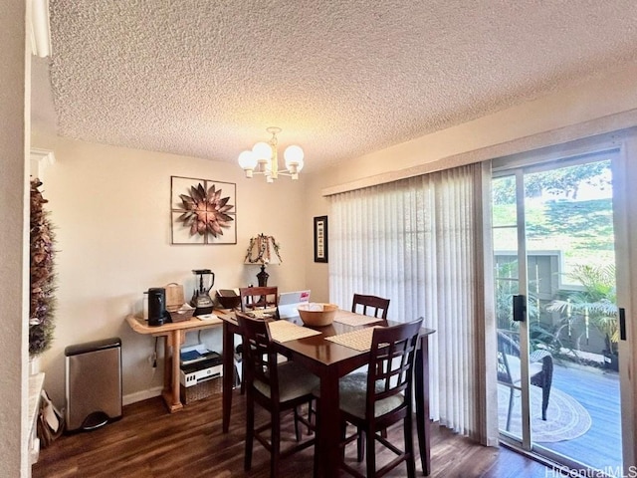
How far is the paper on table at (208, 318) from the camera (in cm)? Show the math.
Endpoints: (196, 317), (219, 317)
True size ≈ 22.0 cm
Apparent size = 219 - 196 = 23 px
Focal length ≈ 310 px
Depth = focal length * true size / apparent size = 310 * 22.0 / 23 = 296.5 cm
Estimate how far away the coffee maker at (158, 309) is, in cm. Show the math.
Endpoints: (157, 287), (157, 326)
True size ≈ 34.1 cm
Apparent size = 326 - 287 = 39 px
Depth = focal length * true size / apparent size = 310 * 34.1 / 39 = 271.1 cm
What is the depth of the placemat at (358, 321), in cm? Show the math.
Endpoints: (334, 320), (381, 320)
True size ≈ 36.9 cm
Apparent size = 381 - 334 = 47 px
Depth = focal length * true size / apparent size = 310 * 36.9 / 47 = 243.4 cm
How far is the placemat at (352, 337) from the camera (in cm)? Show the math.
Endpoints: (326, 338), (372, 338)
True size ≈ 28.1 cm
Apparent size = 372 - 326 = 46 px
Depth = focal length * true size / apparent size = 310 * 28.1 / 46 = 189.4 cm
